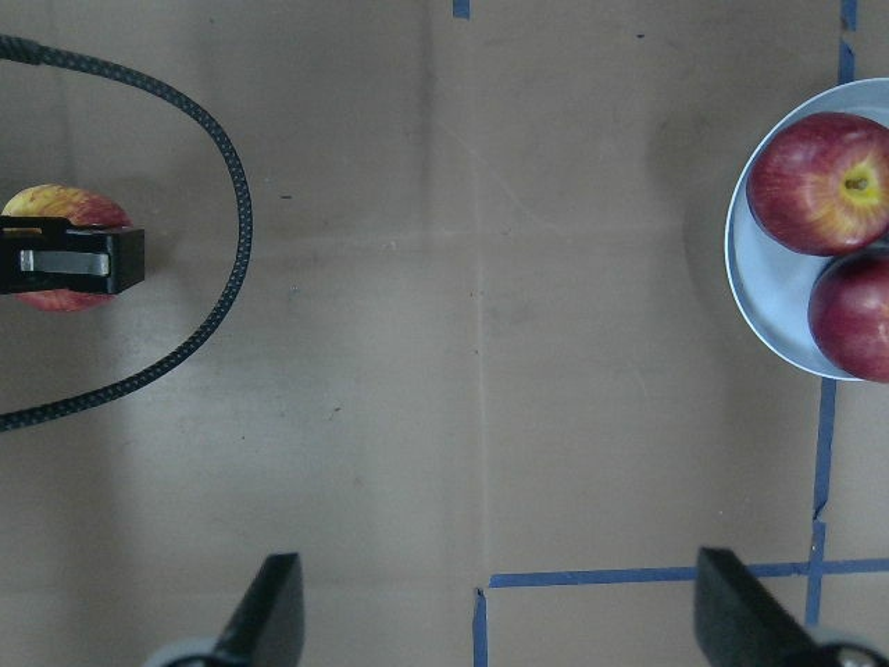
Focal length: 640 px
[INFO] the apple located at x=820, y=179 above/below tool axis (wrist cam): up: 123 mm
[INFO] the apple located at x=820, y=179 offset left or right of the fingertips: right: 184 mm
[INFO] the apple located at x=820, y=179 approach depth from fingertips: 189 mm
